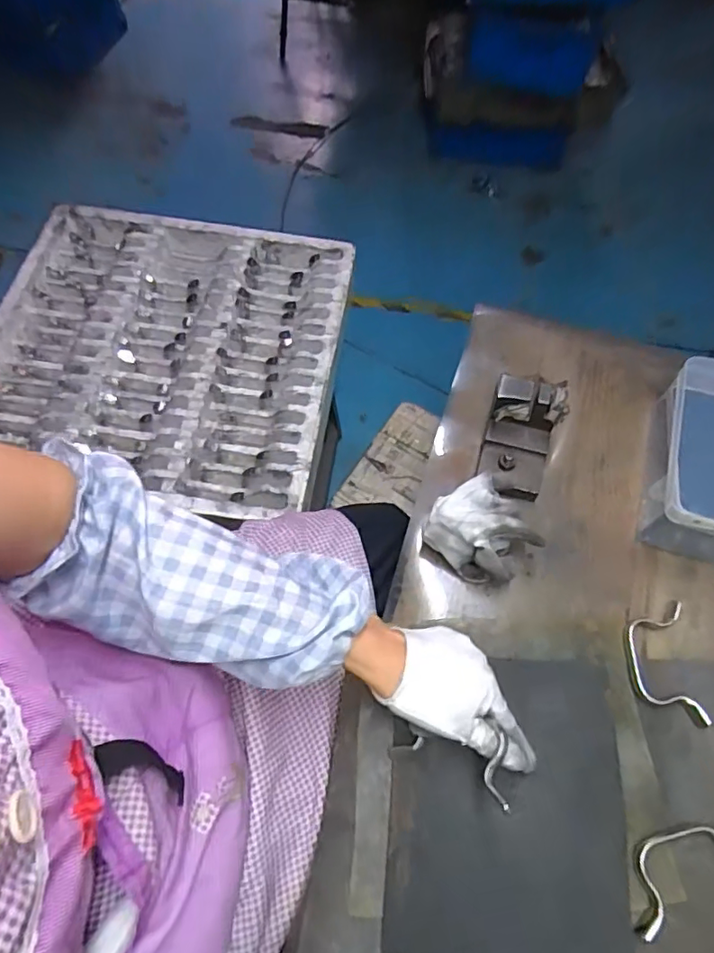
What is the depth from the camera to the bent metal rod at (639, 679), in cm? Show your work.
Edge pixels: (673, 601), (706, 728)
True size parallel to the image plane ≈ 11.2 cm
Size in the image = √((706 − 673)² + (728 − 601)²) = 131 px
Focal length ≈ 550 px
Distance = focal length × true size ÷ size in the image = 550 × 11.2 ÷ 131 = 47.0 cm
